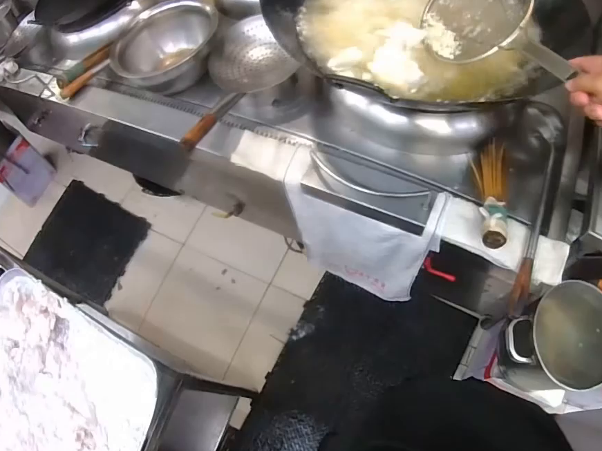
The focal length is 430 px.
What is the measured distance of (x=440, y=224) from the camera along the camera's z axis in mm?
768

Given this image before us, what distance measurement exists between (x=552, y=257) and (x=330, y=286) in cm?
95.0

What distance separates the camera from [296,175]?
85.3 centimetres

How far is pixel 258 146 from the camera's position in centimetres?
89.5

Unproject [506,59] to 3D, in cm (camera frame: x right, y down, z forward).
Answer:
(40.9, -35.4, 75.3)

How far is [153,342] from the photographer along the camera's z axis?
154.6cm

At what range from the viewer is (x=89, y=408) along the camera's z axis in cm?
57.8

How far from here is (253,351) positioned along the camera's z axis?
1.479 metres

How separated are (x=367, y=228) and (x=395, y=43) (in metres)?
0.388

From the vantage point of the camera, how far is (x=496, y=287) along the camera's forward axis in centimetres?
137.5

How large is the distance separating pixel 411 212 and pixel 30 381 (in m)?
0.753

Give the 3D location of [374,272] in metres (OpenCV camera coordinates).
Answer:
(0.189, 0.121, 1.074)

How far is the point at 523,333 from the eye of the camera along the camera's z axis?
0.867m

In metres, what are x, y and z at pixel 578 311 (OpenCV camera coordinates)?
(0.693, 0.209, 0.888)

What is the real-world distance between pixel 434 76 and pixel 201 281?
3.979ft

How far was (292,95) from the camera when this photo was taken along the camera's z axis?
104.6 centimetres
